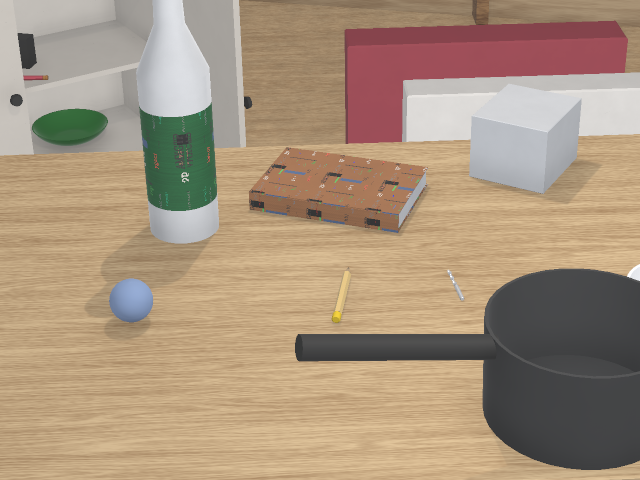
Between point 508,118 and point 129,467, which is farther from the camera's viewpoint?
point 508,118

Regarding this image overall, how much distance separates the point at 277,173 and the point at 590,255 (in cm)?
37.0

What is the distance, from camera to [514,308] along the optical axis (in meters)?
1.211

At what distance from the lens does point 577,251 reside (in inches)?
56.20

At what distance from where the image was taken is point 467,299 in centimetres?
134.9

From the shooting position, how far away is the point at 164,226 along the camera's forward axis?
1452mm

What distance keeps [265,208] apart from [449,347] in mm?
458

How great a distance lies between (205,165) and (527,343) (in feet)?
1.324

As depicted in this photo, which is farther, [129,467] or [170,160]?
[170,160]

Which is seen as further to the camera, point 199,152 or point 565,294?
point 199,152

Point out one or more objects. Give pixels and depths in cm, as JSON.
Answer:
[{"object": "box", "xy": [524, 137], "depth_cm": 152.0}, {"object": "book", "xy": [339, 189], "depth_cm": 151.1}]

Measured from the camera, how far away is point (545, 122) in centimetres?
152.2

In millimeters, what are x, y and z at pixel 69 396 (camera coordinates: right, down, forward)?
(-227, 142, 1219)

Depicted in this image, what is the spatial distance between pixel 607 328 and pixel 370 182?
1.270 ft

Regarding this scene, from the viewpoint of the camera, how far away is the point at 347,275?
137.7cm

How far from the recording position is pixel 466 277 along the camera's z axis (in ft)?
4.546

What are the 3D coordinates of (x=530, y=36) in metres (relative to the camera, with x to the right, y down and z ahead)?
(0.482, -0.466, 3.080)

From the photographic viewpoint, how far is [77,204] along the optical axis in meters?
1.539
